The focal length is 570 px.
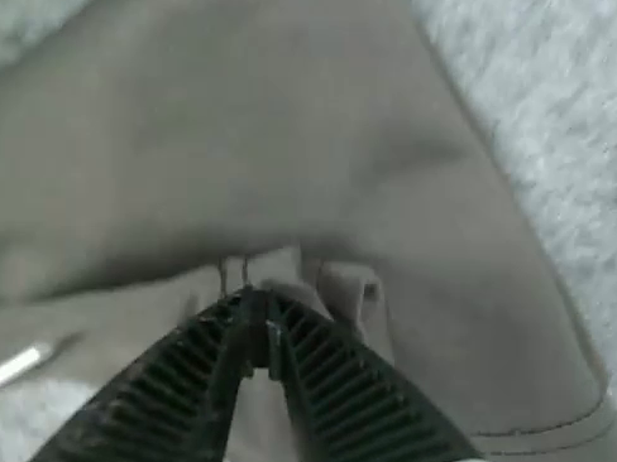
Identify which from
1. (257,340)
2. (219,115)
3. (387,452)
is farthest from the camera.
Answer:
(219,115)

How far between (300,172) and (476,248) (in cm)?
5.4

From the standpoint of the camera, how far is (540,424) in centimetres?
18.7

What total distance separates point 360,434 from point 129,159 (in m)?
0.097

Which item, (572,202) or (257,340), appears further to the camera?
(572,202)

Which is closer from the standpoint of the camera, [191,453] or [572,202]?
[191,453]

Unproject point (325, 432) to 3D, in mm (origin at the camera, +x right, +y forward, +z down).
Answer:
(3, 92, 32)

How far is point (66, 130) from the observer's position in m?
0.148

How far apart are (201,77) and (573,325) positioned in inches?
5.17

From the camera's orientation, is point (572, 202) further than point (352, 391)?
Yes

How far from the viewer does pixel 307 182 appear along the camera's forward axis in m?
0.155

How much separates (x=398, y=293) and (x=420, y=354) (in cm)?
2.3

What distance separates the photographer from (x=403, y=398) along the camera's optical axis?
0.097m

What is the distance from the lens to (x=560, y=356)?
176 millimetres

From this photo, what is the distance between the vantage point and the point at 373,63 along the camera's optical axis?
0.142m

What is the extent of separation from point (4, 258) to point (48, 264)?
0.012 meters

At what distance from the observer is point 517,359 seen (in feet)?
0.579

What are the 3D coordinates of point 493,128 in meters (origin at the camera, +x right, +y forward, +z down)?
(0.050, 0.156, -0.028)

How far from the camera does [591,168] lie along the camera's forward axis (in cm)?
16.1

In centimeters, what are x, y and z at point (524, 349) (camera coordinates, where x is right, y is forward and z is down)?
(6.5, 17.5, 3.6)

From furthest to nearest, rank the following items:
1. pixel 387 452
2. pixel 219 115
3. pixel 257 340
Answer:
pixel 219 115 → pixel 257 340 → pixel 387 452

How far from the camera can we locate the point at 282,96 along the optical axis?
0.479 feet

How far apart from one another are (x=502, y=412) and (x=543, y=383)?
0.64 inches
